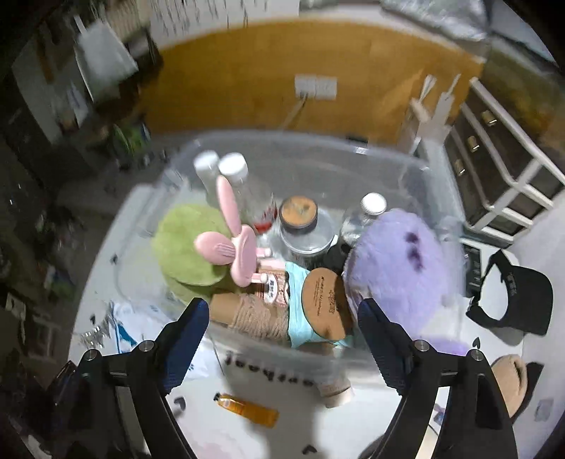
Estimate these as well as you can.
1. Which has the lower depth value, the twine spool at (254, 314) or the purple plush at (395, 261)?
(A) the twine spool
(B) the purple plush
B
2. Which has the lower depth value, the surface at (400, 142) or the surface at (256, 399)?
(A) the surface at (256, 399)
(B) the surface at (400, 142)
A
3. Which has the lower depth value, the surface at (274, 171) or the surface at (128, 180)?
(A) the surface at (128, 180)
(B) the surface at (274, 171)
B
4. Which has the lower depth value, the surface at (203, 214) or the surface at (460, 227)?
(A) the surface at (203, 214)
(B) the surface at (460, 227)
A
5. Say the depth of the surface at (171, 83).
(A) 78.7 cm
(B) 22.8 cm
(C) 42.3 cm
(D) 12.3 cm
A
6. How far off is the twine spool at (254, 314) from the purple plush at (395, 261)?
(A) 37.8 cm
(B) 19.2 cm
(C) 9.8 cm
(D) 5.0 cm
B
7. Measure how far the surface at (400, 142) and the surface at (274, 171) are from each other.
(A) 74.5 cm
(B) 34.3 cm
A
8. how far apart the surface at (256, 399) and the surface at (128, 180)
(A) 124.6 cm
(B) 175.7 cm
A
